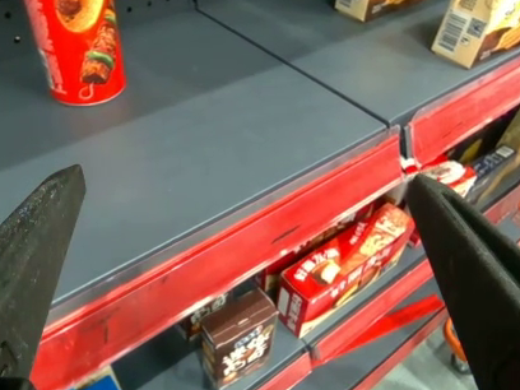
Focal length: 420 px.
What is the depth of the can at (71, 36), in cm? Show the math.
Real size ≈ 6.0 cm
Endpoints: (37, 41), (118, 30)
Size in pixels = √((118 − 37)² + (41 − 30)²) = 82 px
Distance = focal length × real size ÷ size in pixels = 420 × 6.0 ÷ 82 = 30.7 cm
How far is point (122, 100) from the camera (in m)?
0.358
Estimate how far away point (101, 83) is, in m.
0.340
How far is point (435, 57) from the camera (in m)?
0.403
